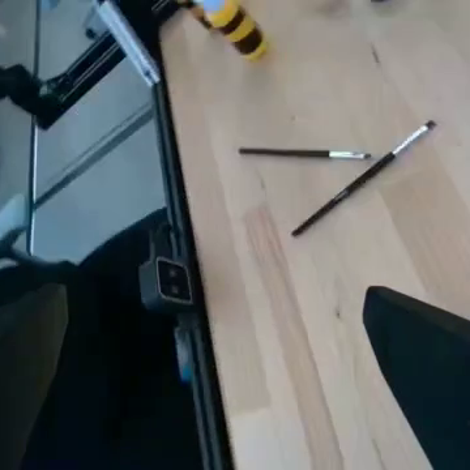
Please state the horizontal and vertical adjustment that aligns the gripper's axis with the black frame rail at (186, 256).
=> 6 mm left, then 129 mm down
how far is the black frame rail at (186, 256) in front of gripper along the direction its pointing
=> 320 mm
